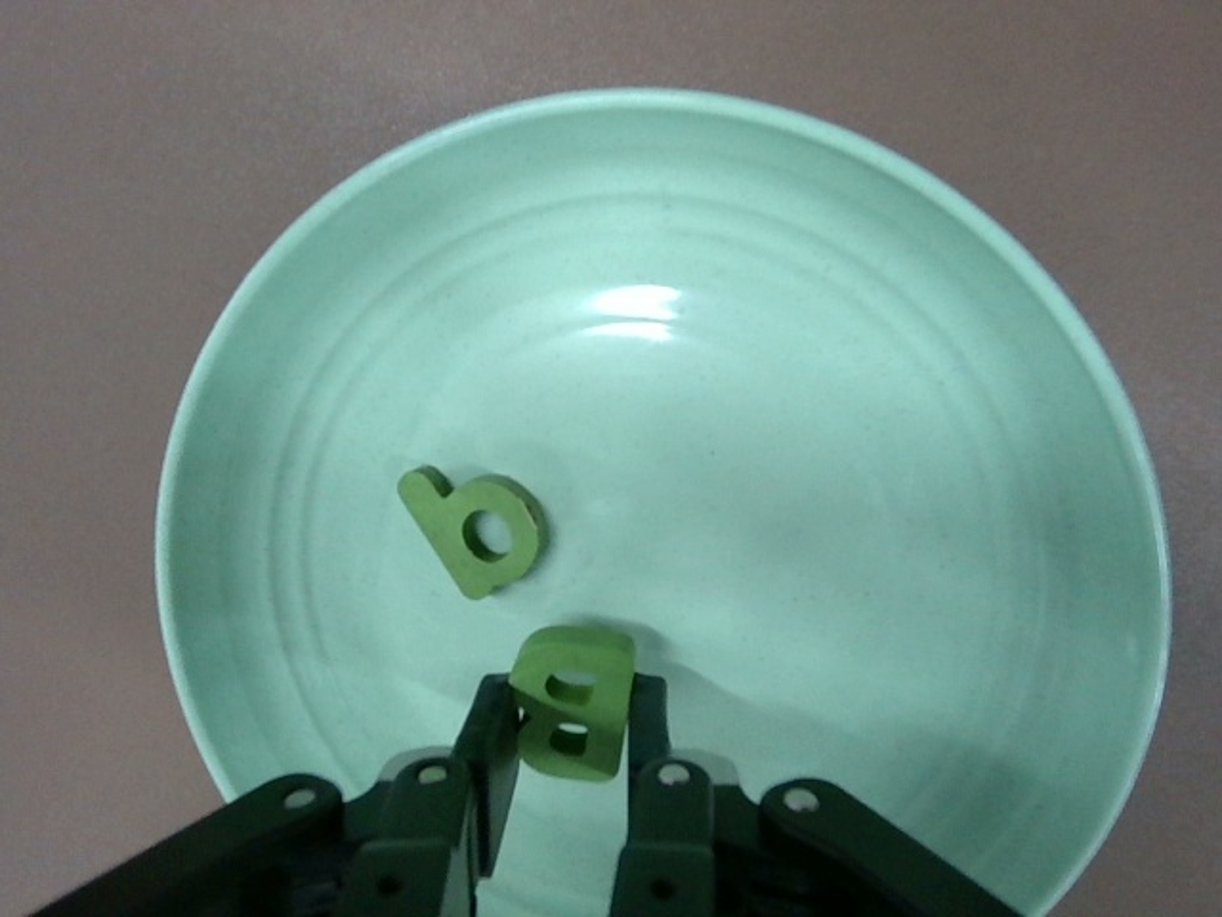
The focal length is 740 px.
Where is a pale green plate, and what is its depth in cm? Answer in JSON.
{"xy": [917, 383], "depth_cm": 14.8}
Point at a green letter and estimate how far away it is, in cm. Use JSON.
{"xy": [478, 528], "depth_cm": 16.5}
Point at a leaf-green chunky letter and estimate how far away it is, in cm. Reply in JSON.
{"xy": [573, 700], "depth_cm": 15.1}
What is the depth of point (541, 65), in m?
0.15
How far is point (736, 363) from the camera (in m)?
0.15
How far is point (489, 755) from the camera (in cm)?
12.8
